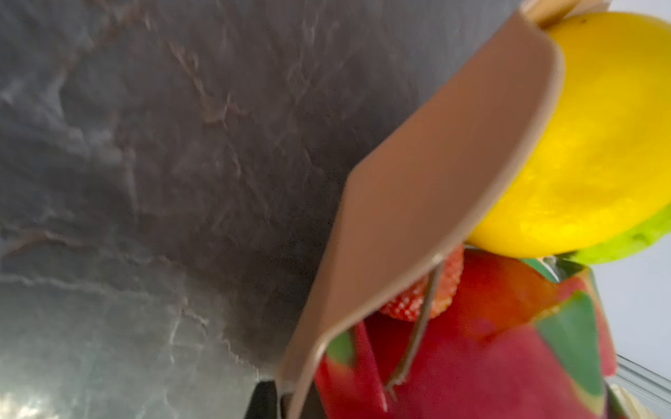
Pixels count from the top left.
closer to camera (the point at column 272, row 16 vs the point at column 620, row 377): The point at column 272, row 16.
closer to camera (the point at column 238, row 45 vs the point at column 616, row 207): The point at column 238, row 45.
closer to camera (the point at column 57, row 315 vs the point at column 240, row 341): The point at column 57, row 315.
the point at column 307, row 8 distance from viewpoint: 102 mm.
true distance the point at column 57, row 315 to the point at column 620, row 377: 999 mm.
